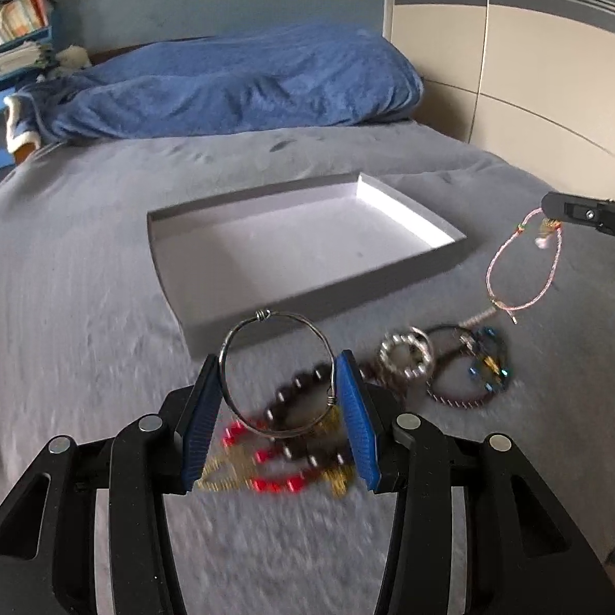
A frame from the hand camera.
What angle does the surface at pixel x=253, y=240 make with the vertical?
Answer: 88 deg
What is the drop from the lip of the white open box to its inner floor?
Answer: 3.5 cm
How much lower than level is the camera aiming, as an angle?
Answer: 43 deg
